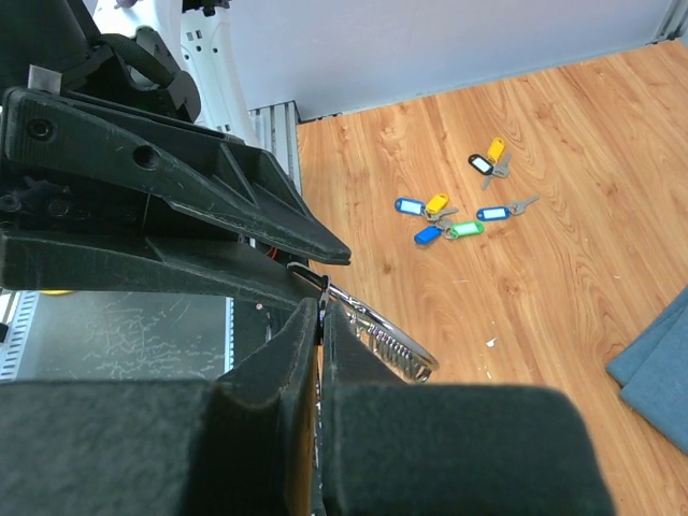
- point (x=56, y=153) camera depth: 5.5 inches
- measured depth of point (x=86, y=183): 6.3 inches
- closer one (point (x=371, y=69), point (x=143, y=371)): point (x=143, y=371)
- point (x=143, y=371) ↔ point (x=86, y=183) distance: 20.1 inches
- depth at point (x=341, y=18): 27.9 inches
